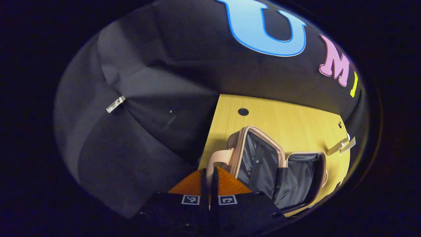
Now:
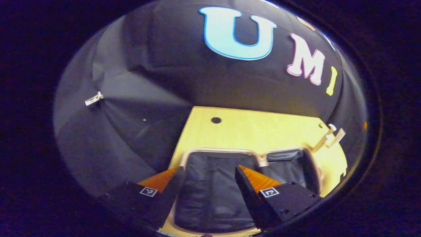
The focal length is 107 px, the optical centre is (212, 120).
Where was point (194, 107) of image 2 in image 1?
[220, 95]
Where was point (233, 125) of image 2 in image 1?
[259, 118]
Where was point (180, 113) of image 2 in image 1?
[207, 101]
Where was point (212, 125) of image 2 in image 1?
[239, 118]
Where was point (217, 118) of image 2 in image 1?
[244, 109]
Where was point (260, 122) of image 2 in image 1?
[286, 116]
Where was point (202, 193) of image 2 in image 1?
hidden
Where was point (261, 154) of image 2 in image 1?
[282, 151]
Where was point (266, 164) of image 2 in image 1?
[286, 165]
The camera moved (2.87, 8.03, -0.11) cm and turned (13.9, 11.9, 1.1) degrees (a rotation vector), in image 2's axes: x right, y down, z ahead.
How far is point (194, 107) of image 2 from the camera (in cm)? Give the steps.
In image 1: (220, 95)
Lens distortion: too large to triangulate
Depth by eye: about 65.4 cm
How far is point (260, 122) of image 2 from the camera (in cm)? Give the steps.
In image 1: (286, 116)
Lens distortion: too large to triangulate
Depth by eye: about 53.7 cm
